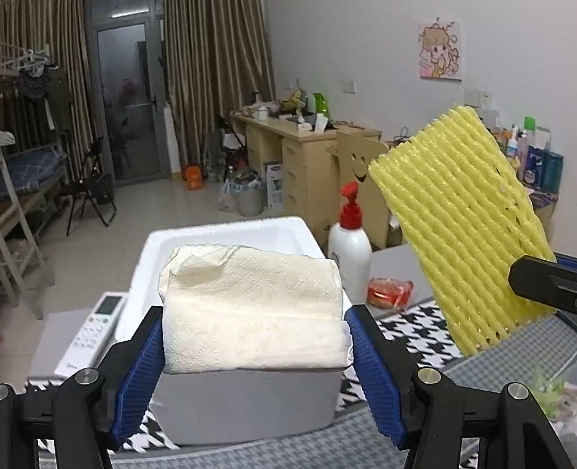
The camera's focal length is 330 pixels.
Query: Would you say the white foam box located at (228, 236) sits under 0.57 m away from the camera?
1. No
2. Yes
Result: 2. Yes
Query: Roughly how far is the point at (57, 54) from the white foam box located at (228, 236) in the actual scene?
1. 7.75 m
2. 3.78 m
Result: 2. 3.78 m
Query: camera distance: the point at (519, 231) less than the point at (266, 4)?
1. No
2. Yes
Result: 2. Yes
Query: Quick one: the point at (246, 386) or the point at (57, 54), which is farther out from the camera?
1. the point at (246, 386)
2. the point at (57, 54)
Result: 2. the point at (57, 54)
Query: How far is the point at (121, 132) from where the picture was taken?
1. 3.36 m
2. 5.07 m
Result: 1. 3.36 m
